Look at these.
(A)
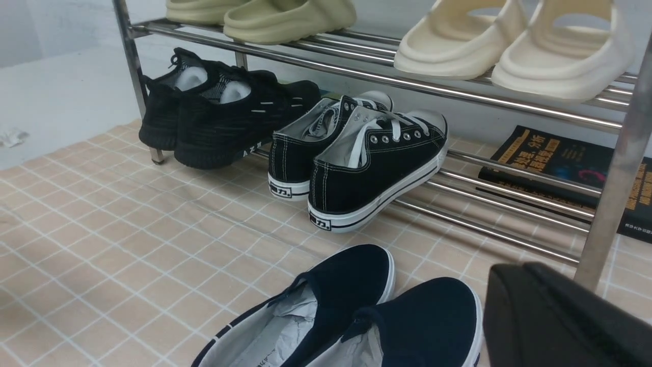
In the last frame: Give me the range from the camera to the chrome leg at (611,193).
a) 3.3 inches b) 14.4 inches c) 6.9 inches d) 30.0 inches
b
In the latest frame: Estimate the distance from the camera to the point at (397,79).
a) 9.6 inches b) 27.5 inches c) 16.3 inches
c
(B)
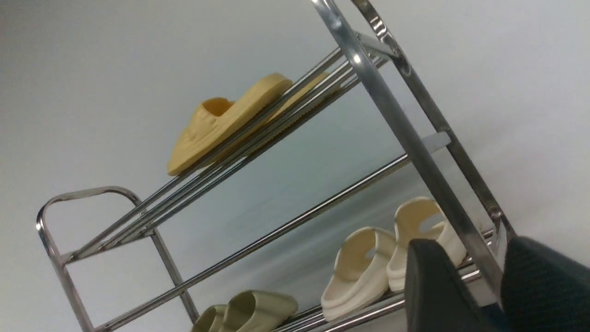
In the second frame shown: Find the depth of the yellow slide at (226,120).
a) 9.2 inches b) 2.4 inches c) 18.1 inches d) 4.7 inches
c
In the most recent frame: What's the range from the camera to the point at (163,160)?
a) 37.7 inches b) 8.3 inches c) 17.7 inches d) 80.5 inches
a
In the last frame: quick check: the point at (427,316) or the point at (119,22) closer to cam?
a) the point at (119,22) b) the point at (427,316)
b
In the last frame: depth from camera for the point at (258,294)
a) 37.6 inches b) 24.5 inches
b
